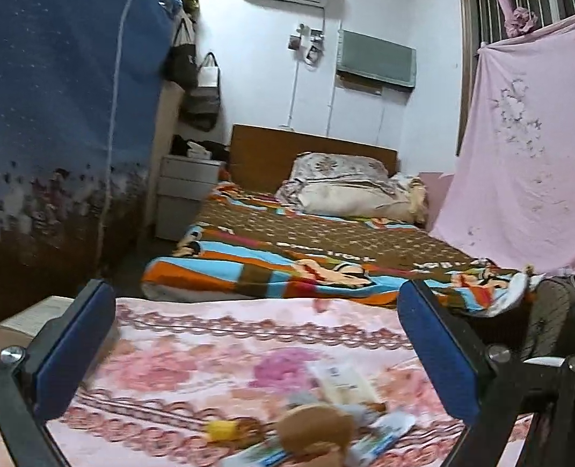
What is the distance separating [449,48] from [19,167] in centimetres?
259.9

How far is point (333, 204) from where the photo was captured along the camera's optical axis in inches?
83.65

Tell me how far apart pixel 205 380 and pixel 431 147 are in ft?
7.96

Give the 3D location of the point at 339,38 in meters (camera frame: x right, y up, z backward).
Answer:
(0.494, 1.668, -2.489)

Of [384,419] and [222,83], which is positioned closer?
[384,419]

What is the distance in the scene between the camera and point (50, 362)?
0.203 ft

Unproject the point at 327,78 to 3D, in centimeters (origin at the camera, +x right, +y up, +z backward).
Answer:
(36.6, 130.2, -257.2)

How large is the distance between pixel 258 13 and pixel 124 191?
6.674 ft

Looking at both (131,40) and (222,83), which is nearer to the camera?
(131,40)

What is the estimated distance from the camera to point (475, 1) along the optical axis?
1.58 metres

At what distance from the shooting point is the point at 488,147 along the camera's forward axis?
1.57 metres

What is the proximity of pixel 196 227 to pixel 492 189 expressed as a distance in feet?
4.90

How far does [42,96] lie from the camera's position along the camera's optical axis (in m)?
0.65

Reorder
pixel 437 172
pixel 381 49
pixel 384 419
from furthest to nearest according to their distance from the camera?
1. pixel 381 49
2. pixel 437 172
3. pixel 384 419

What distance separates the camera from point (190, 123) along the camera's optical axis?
2.47 m

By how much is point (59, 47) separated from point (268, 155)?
1982mm

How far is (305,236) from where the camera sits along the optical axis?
1.49 meters

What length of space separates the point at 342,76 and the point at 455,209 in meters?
1.52

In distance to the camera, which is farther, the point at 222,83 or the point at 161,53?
the point at 222,83

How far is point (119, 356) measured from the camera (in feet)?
0.94

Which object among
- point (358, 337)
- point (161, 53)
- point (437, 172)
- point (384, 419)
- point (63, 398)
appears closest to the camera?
point (63, 398)

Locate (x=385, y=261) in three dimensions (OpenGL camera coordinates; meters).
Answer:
(0.389, -0.116, -1.276)

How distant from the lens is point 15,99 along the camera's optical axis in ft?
1.78
